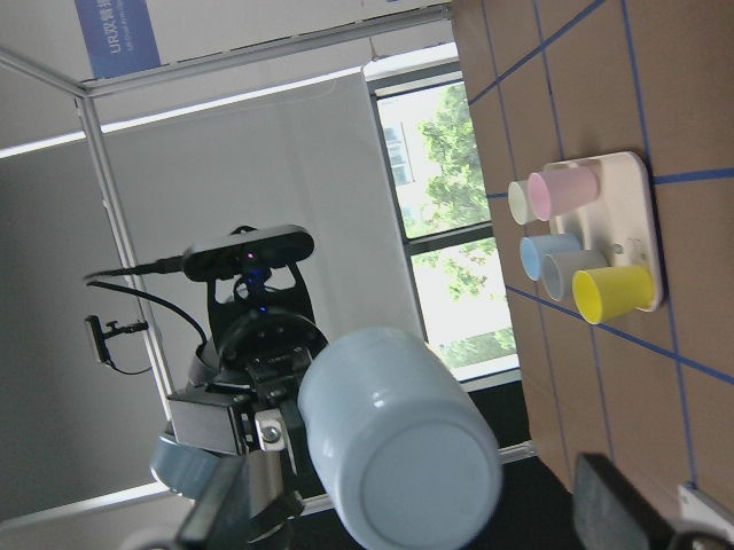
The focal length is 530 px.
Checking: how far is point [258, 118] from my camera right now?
About 85.6 inches.

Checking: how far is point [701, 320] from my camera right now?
About 25.2 inches.

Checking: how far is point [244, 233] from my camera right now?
About 13.9 inches.

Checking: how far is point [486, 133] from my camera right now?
About 49.0 inches.

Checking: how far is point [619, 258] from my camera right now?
About 30.9 inches.

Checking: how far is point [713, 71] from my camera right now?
About 20.4 inches.

